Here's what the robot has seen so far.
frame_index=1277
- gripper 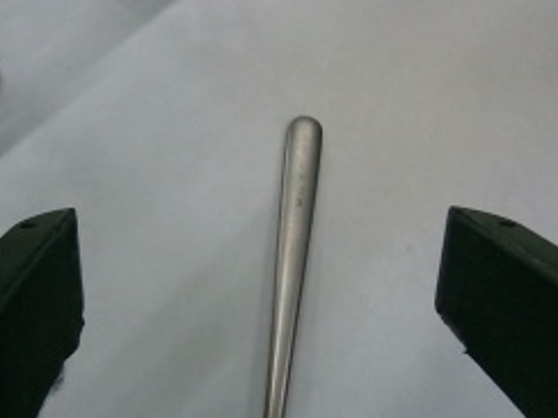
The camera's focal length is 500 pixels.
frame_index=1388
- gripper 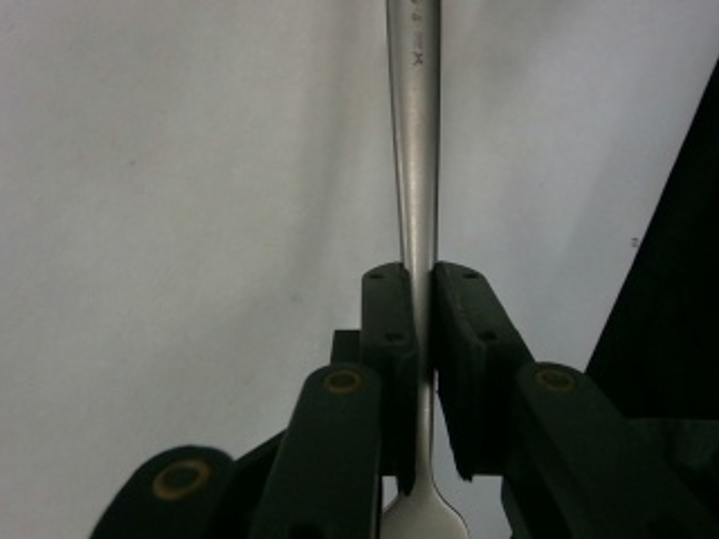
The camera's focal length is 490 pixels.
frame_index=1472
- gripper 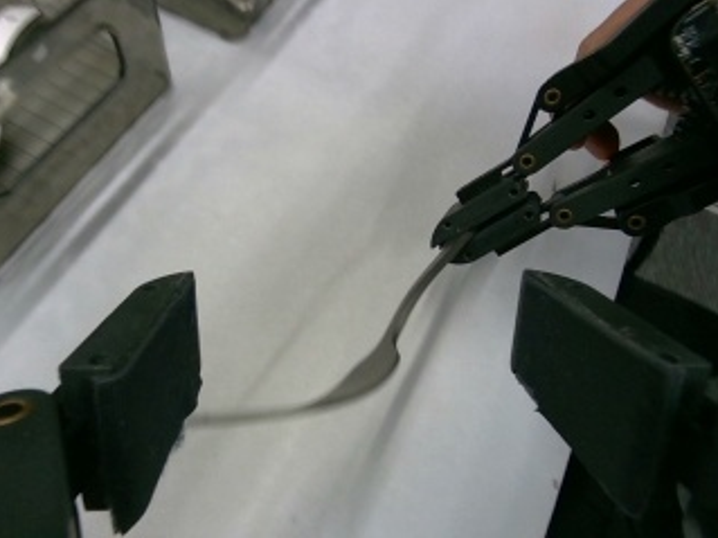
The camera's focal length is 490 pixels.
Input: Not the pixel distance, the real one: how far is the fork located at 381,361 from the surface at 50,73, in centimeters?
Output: about 17.4 centimetres
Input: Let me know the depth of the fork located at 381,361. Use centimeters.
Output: about 21.4 centimetres
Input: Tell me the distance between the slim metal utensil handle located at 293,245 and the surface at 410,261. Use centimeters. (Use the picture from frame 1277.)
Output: about 4.0 centimetres
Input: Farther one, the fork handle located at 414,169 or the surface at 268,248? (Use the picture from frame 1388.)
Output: the surface at 268,248
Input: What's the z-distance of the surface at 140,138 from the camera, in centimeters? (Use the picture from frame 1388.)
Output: about 13.3 centimetres
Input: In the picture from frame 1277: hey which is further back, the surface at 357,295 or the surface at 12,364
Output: the surface at 357,295
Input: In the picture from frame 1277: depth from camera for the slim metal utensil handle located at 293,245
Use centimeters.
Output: about 17.1 centimetres
